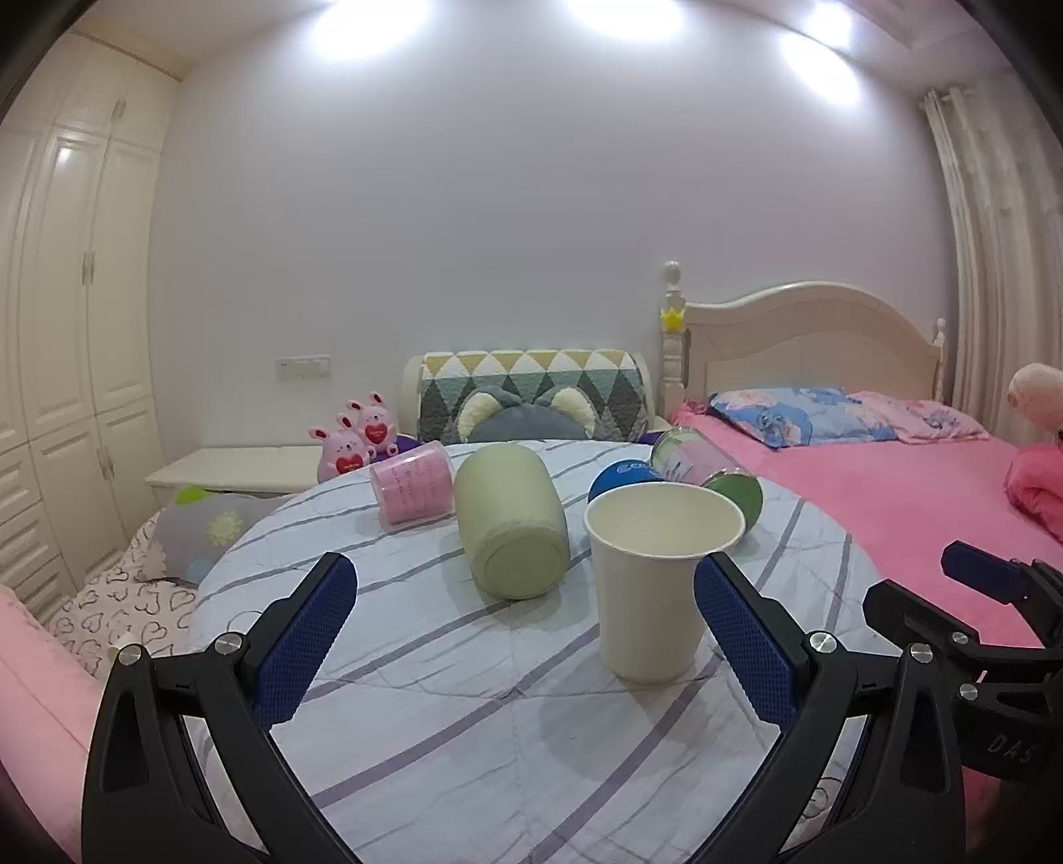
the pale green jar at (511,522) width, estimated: 6.8 cm
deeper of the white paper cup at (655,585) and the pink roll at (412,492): the pink roll
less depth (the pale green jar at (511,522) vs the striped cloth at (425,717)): the striped cloth
